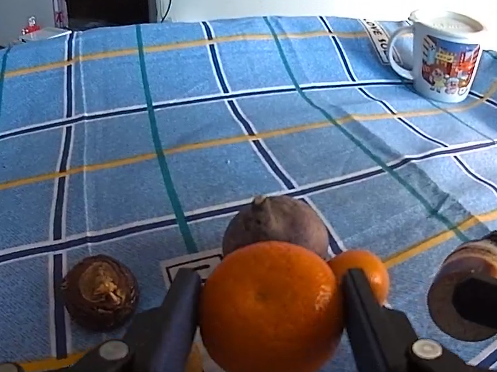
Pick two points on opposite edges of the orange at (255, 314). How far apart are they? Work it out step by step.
Physical size ≈ 4.1 cm
Edges: (199, 314), (342, 314)
Size in the image = 342 − 199 = 143 px
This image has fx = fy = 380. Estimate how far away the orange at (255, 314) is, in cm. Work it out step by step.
Distance = focal length × physical size ÷ size in the image = 380 × 4.1 ÷ 143 = 10.9 cm
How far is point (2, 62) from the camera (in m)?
0.318
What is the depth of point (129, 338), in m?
0.082
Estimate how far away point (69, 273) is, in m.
0.160
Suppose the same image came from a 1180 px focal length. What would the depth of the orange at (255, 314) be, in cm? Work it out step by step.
Distance = focal length × physical size ÷ size in the image = 1180 × 4.1 ÷ 143 = 33.8 cm
